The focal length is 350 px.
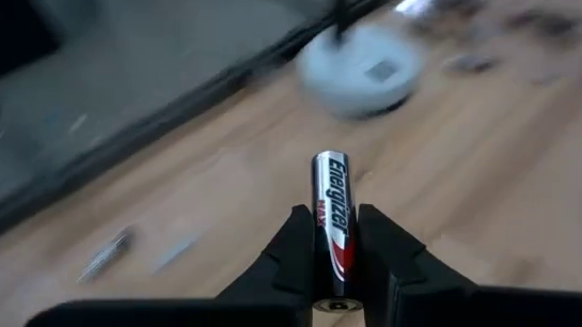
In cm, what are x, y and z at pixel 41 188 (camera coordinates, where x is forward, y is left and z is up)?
(29.1, 21.3, -2.1)

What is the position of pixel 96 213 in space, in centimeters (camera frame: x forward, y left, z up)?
(29.3, 16.6, -4.2)

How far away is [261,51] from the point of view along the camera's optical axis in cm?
40.3

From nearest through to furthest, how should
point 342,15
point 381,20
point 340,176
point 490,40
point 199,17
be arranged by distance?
point 340,176 < point 342,15 < point 490,40 < point 381,20 < point 199,17

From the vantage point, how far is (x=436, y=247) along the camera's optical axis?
0.26 meters

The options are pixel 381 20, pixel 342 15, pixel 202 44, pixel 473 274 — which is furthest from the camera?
pixel 202 44

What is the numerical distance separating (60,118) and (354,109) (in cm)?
177.8

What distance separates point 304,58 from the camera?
0.37m

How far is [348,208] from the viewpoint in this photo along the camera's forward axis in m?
0.10

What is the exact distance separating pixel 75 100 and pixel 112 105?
0.22 meters

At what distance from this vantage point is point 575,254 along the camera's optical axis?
0.25 m

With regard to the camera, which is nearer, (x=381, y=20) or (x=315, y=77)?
(x=315, y=77)

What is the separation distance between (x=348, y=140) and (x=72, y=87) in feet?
6.40

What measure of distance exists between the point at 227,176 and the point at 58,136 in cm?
163.7

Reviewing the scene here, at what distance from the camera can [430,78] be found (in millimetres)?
384

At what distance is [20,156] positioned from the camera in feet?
4.96

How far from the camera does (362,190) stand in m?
0.30

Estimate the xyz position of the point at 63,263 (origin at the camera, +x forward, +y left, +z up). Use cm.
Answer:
(26.5, 17.6, -7.7)

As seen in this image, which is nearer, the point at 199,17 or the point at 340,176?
the point at 340,176

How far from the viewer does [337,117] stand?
1.157 feet

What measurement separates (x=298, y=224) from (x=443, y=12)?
0.48m
